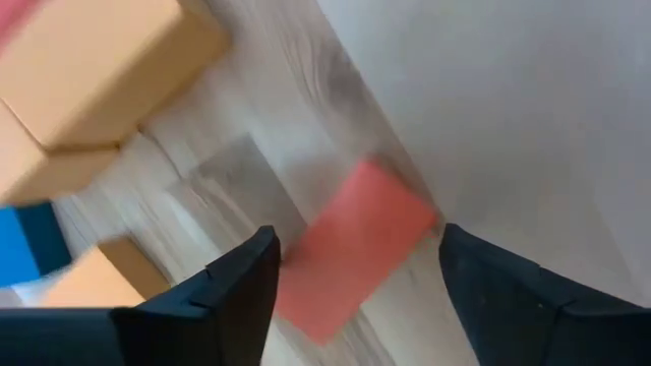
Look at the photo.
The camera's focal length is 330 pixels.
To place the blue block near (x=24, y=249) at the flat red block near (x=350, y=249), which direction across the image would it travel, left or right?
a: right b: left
a
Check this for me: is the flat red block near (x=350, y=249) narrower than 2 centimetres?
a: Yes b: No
b
